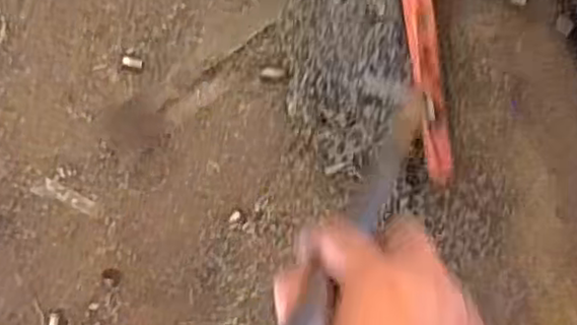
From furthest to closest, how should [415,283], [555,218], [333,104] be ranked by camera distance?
1. [555,218]
2. [333,104]
3. [415,283]

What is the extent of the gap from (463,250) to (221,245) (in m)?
0.31

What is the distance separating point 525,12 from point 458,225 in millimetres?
286

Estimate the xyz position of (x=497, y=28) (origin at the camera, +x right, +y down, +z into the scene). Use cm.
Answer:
(26.9, -17.3, 91.6)

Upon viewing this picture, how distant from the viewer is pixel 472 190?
0.93 meters

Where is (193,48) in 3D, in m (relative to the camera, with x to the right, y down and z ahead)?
(-0.121, -0.145, 0.882)

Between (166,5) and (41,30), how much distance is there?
0.521 feet

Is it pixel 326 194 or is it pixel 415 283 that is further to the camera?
pixel 326 194

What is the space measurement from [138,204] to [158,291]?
0.11 m

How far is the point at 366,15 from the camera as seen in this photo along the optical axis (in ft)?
2.64

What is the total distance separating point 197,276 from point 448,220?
33.2 cm

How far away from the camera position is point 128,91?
0.87 meters

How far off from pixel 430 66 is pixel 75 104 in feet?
1.42

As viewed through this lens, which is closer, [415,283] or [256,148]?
[415,283]

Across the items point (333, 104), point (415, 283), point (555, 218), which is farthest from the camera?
point (555, 218)

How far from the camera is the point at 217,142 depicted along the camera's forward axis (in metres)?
0.90

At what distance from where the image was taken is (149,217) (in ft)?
2.94

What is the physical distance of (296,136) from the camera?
0.89 meters

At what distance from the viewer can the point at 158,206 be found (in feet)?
2.94

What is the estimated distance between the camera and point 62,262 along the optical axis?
89.0cm

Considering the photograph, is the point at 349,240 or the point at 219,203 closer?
the point at 349,240

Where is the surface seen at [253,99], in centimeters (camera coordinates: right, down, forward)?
(-4.6, -8.1, 89.2)

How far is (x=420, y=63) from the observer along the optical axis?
77.6 centimetres
